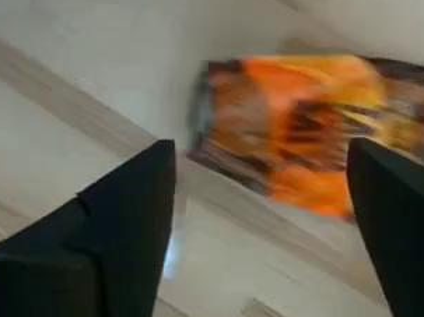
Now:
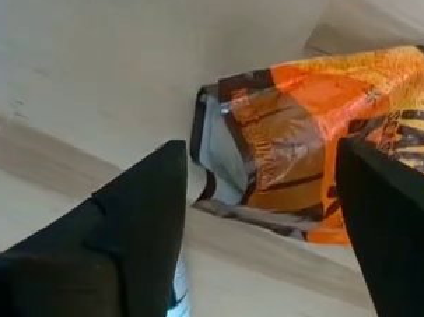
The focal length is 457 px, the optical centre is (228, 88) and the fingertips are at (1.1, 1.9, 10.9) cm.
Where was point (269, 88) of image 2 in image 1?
[241, 72]
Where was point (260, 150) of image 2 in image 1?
[224, 105]
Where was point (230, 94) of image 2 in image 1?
[214, 73]
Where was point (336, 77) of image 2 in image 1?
[292, 71]
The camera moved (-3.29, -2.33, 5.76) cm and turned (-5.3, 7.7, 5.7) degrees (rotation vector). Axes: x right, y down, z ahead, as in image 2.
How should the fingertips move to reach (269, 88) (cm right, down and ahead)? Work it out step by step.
Same point in image 1: (241, 72)
Lens distortion: small
Without the rotation = (241, 72) rotated by (5.3, -7.7, -5.7) degrees = (176, 31)
Disparity in x = 176 − 269 = -93 px
Pixels from centre = 176 − 228 = -52 px
Depth = (focal length × move right − pixels from centre × move ahead) ÷ disparity = (457 × (-3.29) − (-52) × 5.76) ÷ (-93) = (-1503.53 − (-299.52)) ÷ (-93) = -1204.01 ÷ (-93) = 12.9 cm
Right of the camera = (x − centre x) × depth ÷ focal length = (269 − 228) × 12.9 ÷ 457 = 1.2 cm
Down from the camera = (y − centre y) × depth ÷ focal length = (88 − 88) × 12.9 ÷ 457 = 0.0 cm
Offset = (right, down, depth) − fingertips = (1.2, 0.0, 12.9) − (1.1, 1.9, 10.9) = (0.1, -1.9, 2.0) cm
Would closing now pinch that exact spot? no
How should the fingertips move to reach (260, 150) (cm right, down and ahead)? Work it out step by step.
Same point in image 1: (224, 105)
Lens distortion: small
Without the rotation = (224, 105) rotated by (5.3, -7.7, -5.7) degrees = (162, 66)
Disparity in x = 162 − 260 = -98 px
Pixels from centre = 162 − 228 = -66 px
Depth = (focal length × move right − pixels from centre × move ahead) ÷ disparity = (457 × (-3.29) − (-66) × 5.76) ÷ (-98) = (-1503.53 − (-380.16)) ÷ (-98) = -1123.37 ÷ (-98) = 11.5 cm
Right of the camera = (x − centre x) × depth ÷ focal length = (260 − 228) × 11.5 ÷ 457 = 0.8 cm
Down from the camera = (y − centre y) × depth ÷ focal length = (150 − 88) × 11.5 ÷ 457 = 1.6 cm
Offset = (right, down, depth) − fingertips = (0.8, 1.6, 11.5) − (1.1, 1.9, 10.9) = (-0.3, -0.3, 0.6) cm
Would closing now pinch that exact spot? maybe
